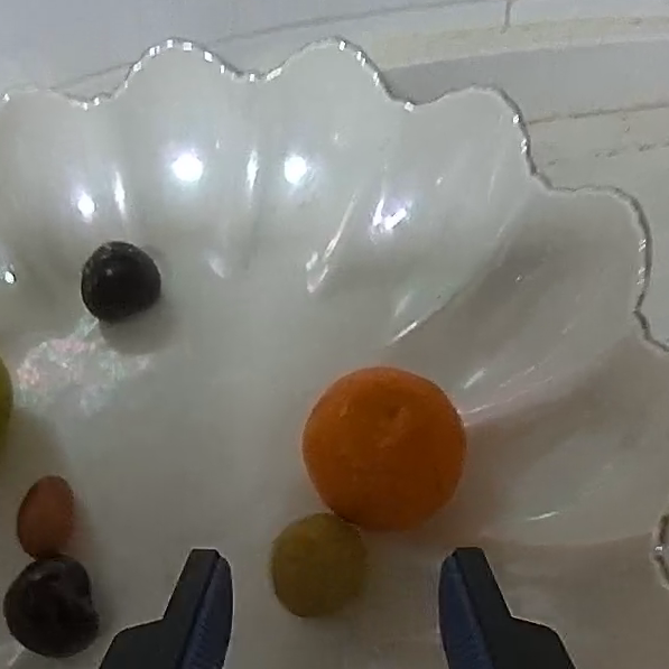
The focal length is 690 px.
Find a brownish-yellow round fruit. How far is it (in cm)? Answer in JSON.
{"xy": [322, 554], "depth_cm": 17.5}
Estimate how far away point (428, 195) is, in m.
0.22
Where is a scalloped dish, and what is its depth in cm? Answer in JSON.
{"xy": [327, 225], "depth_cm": 24.4}
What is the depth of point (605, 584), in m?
0.14
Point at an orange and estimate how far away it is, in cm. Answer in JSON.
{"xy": [383, 448], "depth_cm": 17.8}
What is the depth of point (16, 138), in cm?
23.2
